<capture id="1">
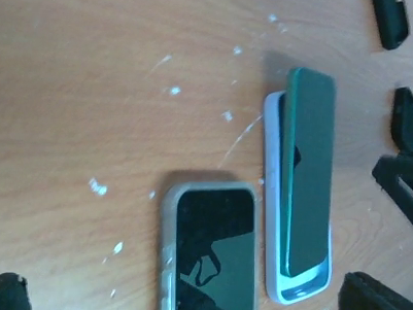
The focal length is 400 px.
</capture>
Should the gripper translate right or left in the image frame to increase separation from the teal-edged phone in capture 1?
left
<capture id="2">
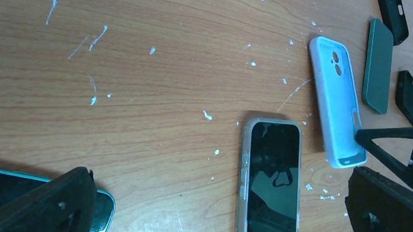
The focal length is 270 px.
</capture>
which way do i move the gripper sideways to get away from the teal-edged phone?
left
